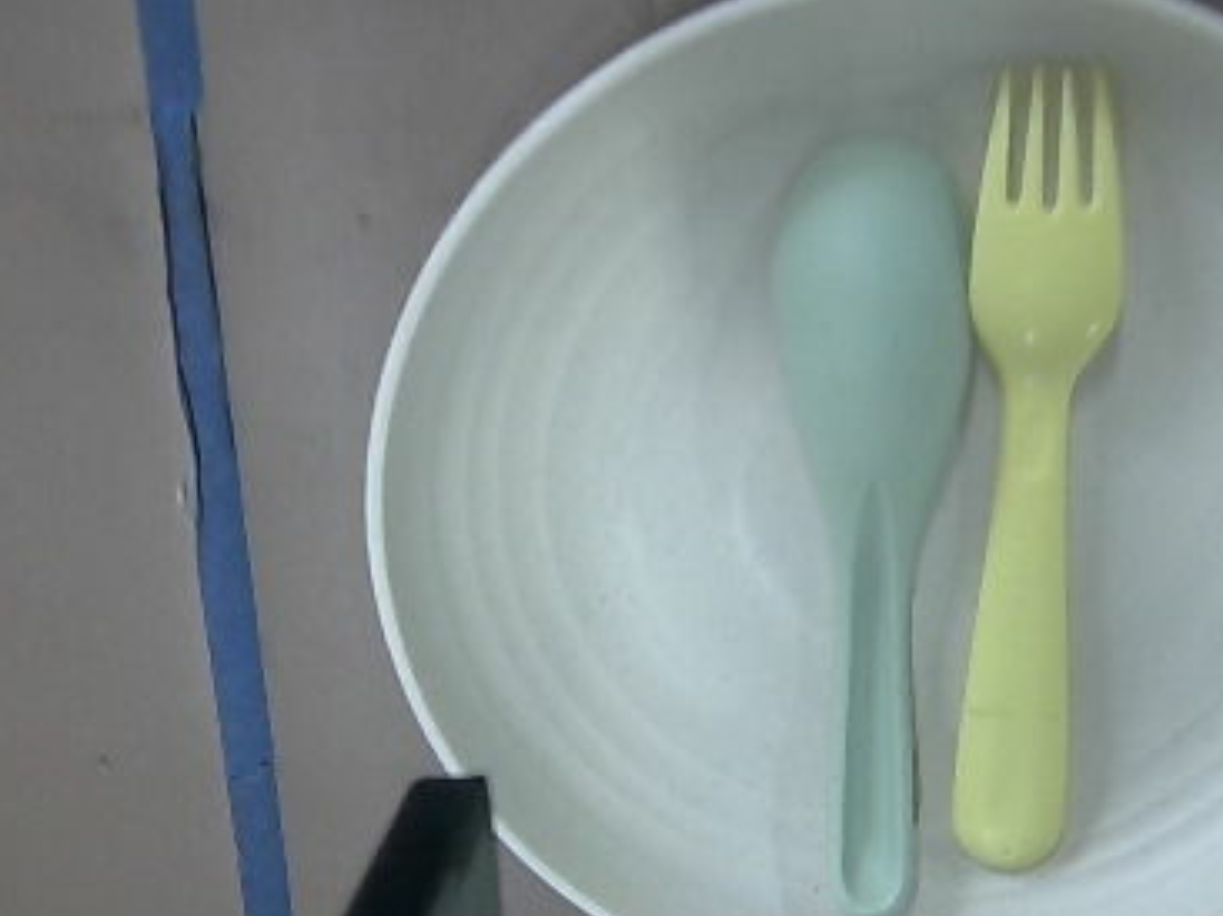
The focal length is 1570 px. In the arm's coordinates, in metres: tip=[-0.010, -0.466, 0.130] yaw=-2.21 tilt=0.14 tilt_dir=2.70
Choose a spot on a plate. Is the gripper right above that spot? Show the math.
Plate: at (589, 513)
Where the gripper would land: (850, 424)
Offset right in the picture ≈ -0.049 m
Offset up in the picture ≈ -0.020 m
Picture right, in the arm's axes = (cos(yaw), sin(yaw)) = (cos(-2.21), sin(-2.21)) = (-0.597, -0.803)
Picture up, in the arm's axes = (-sin(yaw), cos(yaw)) = (0.803, -0.597)
Move = offset right · picture right + offset up · picture up = -0.049 · (-0.597, -0.803) + (-0.020) · (0.803, -0.597) = (0.013, 0.051) m
Target = tip + move = (-0.010, -0.466) + (0.013, 0.051) = (0.003, -0.415) m
Distance to move = √(0.013² + 0.051²) = 0.053 m
Lined up (within 0.02 m)? 0.053 ≥ 0.02, so no
